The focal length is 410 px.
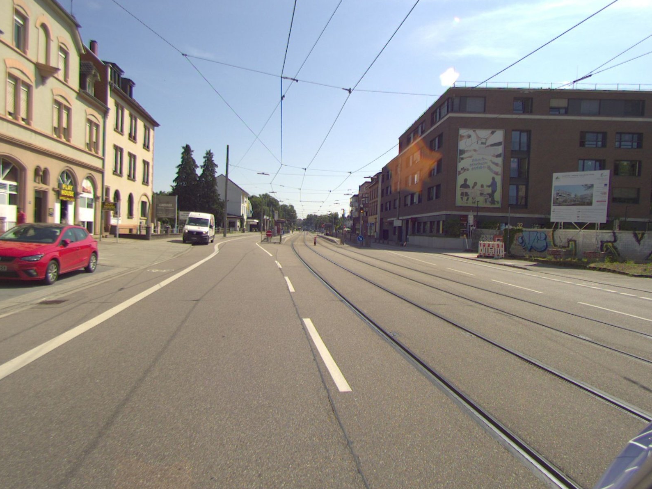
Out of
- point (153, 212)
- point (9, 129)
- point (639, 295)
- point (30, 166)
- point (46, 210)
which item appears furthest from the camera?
point (153, 212)

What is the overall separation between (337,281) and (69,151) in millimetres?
22162

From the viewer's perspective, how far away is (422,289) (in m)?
10.5

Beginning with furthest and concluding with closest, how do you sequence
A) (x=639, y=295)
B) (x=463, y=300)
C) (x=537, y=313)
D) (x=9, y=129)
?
1. (x=9, y=129)
2. (x=639, y=295)
3. (x=463, y=300)
4. (x=537, y=313)

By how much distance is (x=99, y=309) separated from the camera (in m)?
7.16

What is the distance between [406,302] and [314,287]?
2443 mm

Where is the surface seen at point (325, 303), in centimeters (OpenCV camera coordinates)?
(-2, 111, 799)

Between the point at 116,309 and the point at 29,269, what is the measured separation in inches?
156

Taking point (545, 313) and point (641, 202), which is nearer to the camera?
point (545, 313)

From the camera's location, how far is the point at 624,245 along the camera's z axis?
2459cm

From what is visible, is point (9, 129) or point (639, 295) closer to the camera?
point (639, 295)

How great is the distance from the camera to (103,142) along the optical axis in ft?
97.2

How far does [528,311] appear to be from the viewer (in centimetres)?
809

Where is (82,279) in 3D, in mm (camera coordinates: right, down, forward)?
(-6513, 907, 10736)

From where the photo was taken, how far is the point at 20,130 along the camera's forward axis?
20.0m

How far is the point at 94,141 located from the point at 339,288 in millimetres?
26381

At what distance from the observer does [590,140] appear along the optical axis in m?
51.6

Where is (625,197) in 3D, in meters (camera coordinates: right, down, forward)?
(32.62, -4.90, 45.23)

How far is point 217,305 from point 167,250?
15.4 meters

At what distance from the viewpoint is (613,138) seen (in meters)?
44.8

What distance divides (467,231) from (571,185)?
18.4m

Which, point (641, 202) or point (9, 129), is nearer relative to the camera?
point (9, 129)

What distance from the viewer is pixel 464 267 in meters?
19.0
